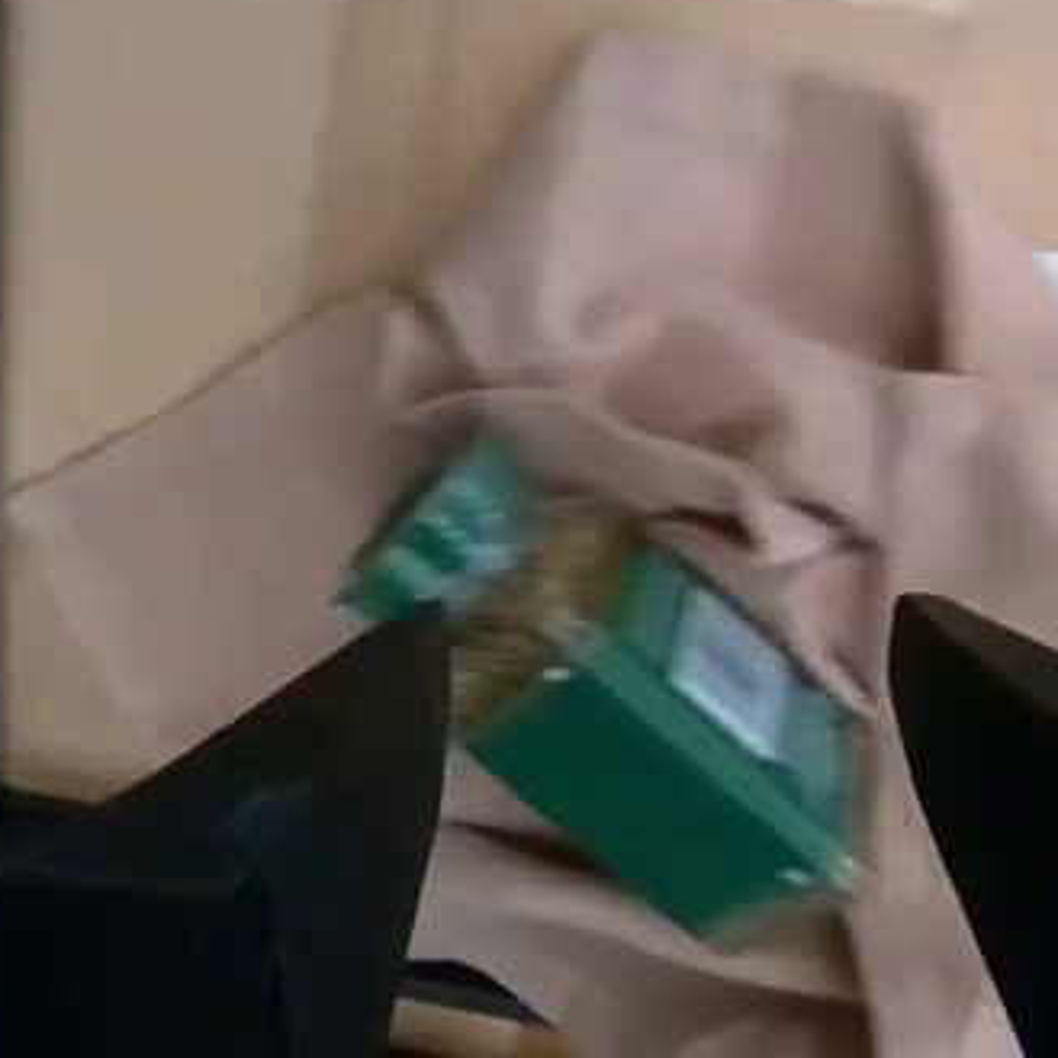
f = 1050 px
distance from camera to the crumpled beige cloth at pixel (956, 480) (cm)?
18.4 centimeters, roughly.
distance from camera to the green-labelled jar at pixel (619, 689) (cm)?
18.0 centimeters, roughly.
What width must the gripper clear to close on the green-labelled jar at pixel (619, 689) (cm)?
Somewhere near 5.4 centimeters.
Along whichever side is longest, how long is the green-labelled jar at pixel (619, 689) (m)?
Maybe 0.107 meters.
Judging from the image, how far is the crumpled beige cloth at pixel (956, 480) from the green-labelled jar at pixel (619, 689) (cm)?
7.0 centimeters
